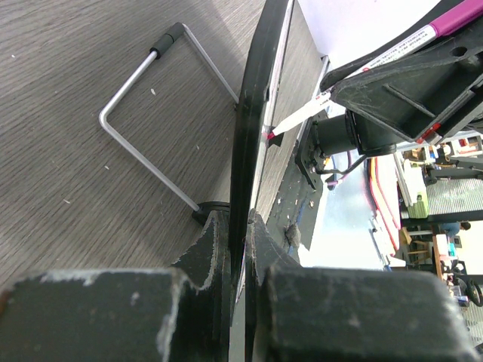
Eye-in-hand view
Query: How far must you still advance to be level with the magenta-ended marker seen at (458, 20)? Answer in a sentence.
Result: Ignoring sideways offset, the magenta-ended marker seen at (458, 20) is ahead of the fingertips along the gripper's pointing direction by 123 mm.
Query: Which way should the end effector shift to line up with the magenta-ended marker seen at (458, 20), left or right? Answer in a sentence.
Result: To center on the magenta-ended marker seen at (458, 20), the arm must translate right.
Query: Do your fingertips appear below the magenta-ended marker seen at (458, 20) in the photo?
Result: Yes.
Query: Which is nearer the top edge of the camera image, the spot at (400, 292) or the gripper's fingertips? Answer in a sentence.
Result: The gripper's fingertips are nearer the top of the camera image than the spot at (400, 292).
